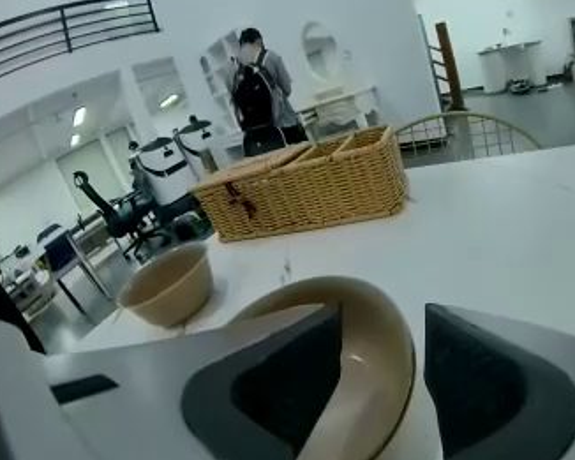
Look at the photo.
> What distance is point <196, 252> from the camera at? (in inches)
13.8
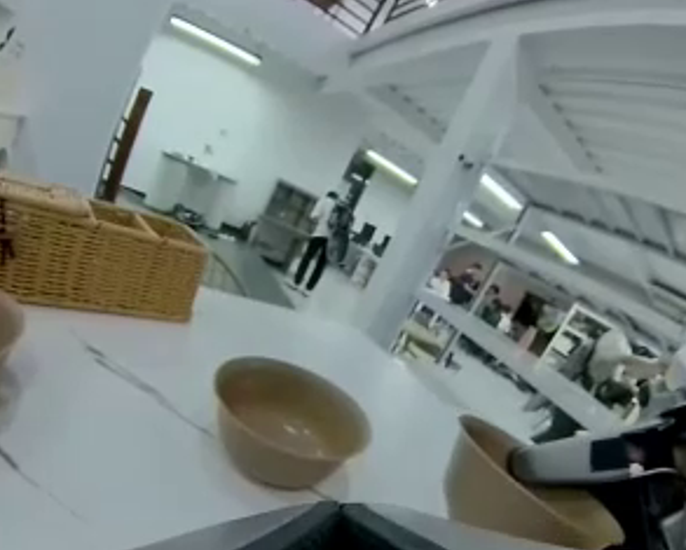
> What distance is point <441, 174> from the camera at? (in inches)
81.5
